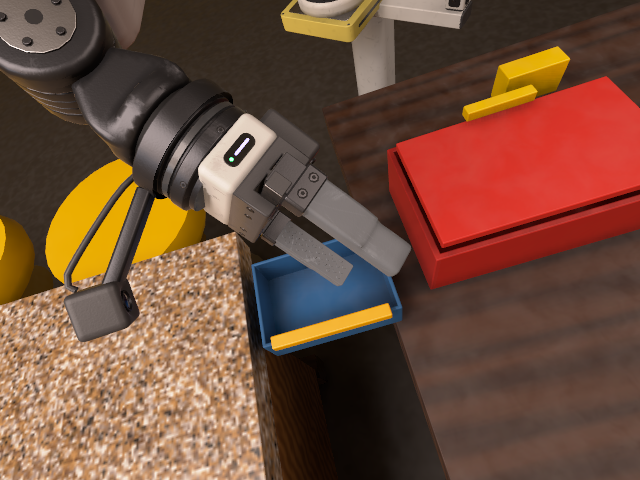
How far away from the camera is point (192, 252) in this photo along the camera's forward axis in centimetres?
53.9

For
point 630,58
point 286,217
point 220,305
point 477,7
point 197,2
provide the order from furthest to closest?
point 197,2
point 477,7
point 630,58
point 220,305
point 286,217

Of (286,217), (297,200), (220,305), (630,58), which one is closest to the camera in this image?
(297,200)

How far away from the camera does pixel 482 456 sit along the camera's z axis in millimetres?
390

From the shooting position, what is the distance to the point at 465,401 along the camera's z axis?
1.370 ft

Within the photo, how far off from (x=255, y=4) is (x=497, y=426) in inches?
122.64

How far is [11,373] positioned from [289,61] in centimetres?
222.6

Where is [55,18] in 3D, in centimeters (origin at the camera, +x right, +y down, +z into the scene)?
(-11.9, -10.0, 15.8)

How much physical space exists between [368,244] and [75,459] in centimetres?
49.7

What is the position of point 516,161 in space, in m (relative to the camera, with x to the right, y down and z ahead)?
(0.235, -0.094, 0.419)

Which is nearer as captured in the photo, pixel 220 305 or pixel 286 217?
pixel 286 217

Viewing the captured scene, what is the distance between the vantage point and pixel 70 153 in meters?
2.29

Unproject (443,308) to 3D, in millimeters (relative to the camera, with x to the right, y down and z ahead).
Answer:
(166, 92, 473)

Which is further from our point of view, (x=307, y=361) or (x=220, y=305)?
(x=307, y=361)

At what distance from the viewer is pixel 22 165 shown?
233.4cm

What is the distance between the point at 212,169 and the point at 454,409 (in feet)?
1.33

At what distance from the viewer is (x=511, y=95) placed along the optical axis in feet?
1.47

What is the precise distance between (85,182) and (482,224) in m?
1.08

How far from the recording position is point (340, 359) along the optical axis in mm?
1341

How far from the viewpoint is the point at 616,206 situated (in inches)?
15.27

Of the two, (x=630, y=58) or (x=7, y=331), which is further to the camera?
(x=630, y=58)

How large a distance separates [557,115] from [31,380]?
2.586 feet

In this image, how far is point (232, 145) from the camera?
0.536 ft
